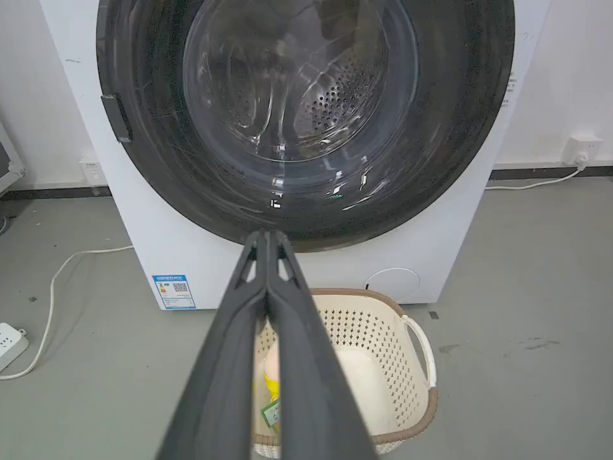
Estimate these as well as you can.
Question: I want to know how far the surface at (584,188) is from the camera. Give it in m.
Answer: Looks like 1.125 m.

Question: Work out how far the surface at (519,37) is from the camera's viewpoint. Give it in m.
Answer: I'd say 0.384 m.

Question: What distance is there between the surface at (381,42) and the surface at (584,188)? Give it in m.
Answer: Close to 1.121 m.

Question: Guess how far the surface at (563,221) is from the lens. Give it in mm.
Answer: Its depth is about 984 mm.

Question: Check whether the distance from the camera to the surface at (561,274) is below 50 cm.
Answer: No

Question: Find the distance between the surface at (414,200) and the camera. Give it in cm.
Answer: 46.9 cm or so.

